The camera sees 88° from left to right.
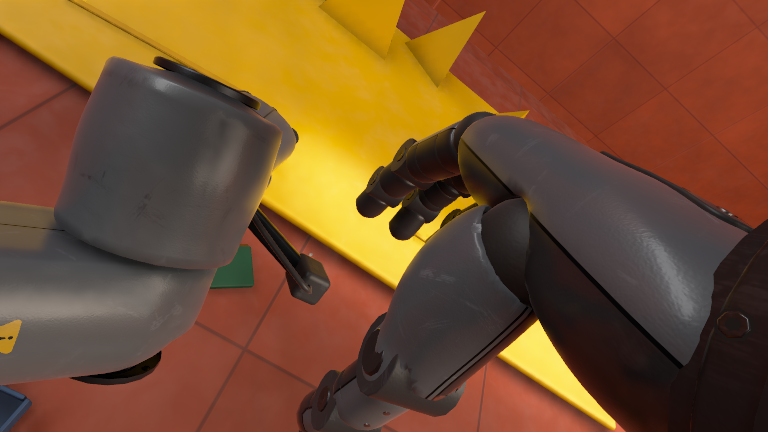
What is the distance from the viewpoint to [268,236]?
21.5 cm

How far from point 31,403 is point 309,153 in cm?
36.7

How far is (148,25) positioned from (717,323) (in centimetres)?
61.2

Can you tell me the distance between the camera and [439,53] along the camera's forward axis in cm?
79.2

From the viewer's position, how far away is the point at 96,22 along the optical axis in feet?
1.50

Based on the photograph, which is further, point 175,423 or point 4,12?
point 4,12

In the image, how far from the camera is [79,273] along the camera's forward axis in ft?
0.44

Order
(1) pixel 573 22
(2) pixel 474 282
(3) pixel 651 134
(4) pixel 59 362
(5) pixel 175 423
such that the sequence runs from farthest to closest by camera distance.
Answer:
(3) pixel 651 134 → (1) pixel 573 22 → (5) pixel 175 423 → (4) pixel 59 362 → (2) pixel 474 282

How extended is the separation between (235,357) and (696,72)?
183.2 cm

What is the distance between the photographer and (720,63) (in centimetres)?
144.1

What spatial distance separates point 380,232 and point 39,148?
37.1 centimetres

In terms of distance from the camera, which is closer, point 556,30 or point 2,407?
point 2,407

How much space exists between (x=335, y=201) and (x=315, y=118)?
0.14 meters

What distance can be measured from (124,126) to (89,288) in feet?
0.18

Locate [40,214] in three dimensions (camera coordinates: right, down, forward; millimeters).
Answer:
(-134, -1, 156)

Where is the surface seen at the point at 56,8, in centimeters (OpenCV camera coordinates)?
(-36.2, -22.9, 44.0)

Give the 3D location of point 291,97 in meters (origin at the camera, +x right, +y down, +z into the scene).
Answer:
(-0.132, -0.170, 0.571)

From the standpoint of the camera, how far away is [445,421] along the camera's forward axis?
476 millimetres

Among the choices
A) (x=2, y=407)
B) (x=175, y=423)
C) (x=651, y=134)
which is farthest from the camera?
(x=651, y=134)

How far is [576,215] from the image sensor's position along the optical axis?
0.233 feet

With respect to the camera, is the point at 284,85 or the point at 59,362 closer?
the point at 59,362

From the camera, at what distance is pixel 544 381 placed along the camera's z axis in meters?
0.57

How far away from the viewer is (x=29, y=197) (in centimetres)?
35.8
